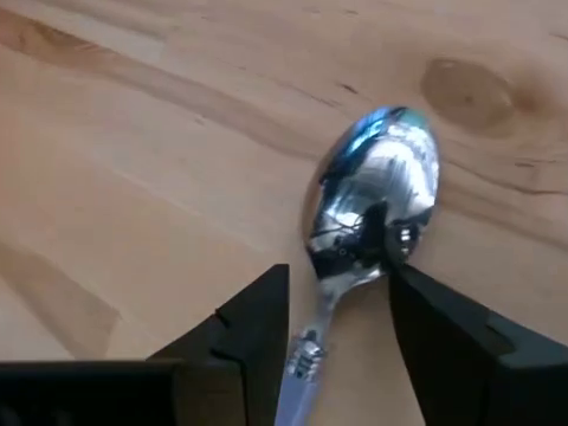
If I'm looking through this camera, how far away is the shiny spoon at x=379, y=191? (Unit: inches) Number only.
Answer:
3.9
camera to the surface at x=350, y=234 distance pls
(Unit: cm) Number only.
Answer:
10.0
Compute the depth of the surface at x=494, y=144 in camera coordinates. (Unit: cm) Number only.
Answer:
9.5
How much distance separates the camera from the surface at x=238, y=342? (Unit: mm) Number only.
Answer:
62
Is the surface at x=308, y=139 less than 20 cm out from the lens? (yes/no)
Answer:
yes
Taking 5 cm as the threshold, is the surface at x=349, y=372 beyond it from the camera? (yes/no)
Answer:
yes
